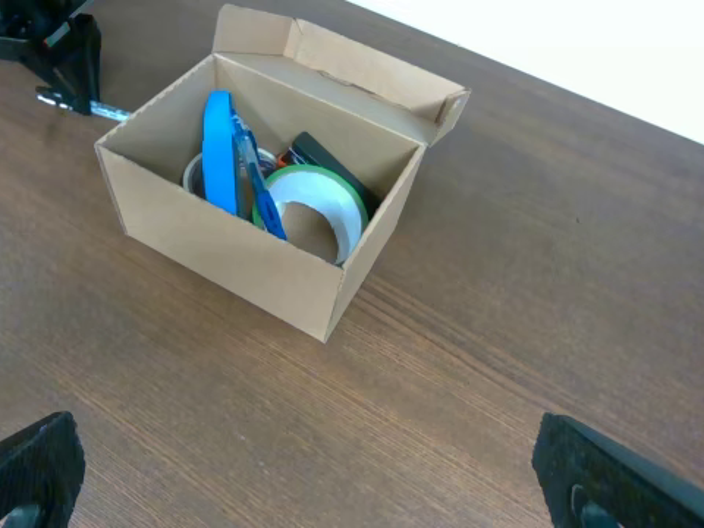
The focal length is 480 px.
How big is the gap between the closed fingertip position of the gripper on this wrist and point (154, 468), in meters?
0.25

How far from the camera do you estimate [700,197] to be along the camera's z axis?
0.53m

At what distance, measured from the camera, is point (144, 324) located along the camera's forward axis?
348 mm

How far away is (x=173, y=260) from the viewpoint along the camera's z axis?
0.38 meters

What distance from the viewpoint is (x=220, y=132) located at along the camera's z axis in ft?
1.16

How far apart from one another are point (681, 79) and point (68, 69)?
0.63 m

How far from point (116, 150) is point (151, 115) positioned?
0.129 ft

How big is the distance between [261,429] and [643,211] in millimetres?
432

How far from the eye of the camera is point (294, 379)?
1.131 ft

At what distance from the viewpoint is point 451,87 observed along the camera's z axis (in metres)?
0.46

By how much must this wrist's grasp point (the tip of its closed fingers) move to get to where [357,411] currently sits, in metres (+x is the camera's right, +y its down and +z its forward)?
(0.011, 0.070, 0.245)

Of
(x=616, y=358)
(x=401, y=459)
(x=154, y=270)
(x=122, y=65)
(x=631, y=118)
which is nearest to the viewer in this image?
(x=401, y=459)

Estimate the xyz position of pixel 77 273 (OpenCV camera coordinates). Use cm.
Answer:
(-21.9, 0.8, 36.1)

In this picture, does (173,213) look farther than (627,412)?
No

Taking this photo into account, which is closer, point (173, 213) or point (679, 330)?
point (173, 213)

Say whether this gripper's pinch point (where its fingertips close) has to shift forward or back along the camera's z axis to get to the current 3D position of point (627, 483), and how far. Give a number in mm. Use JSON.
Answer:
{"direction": "back", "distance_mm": 22}

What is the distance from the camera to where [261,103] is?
393 mm

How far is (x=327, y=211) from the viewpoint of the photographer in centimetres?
37.8

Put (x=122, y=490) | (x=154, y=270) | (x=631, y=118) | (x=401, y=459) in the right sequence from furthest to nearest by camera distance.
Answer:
(x=631, y=118), (x=154, y=270), (x=401, y=459), (x=122, y=490)

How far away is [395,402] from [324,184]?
172 mm

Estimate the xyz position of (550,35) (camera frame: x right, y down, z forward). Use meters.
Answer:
(0.233, -0.269, 0.578)

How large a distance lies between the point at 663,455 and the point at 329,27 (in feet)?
1.87

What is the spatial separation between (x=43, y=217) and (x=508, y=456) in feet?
1.35

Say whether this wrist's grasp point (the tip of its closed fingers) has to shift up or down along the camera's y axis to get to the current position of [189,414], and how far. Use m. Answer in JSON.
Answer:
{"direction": "down", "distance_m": 0.069}

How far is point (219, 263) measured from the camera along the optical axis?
1.137ft

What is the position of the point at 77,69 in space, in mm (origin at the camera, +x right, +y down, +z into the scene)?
(-247, -175, 405)

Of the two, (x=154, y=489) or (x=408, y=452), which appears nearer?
(x=154, y=489)
